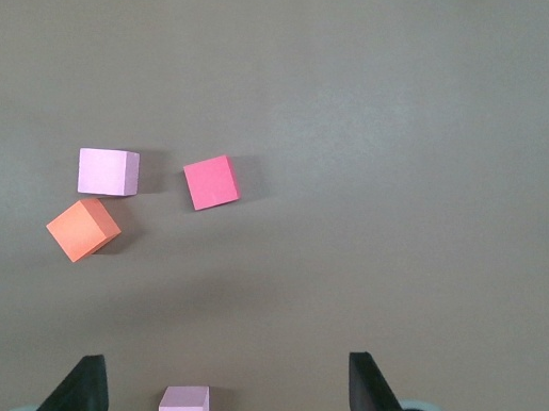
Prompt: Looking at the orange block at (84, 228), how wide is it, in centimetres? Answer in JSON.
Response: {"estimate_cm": 7.6}

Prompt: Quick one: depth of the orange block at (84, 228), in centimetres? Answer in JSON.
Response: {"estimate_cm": 54.8}

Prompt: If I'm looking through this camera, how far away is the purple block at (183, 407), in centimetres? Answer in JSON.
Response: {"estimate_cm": 56.3}

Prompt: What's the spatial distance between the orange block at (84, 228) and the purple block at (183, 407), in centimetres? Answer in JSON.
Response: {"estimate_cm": 27.9}

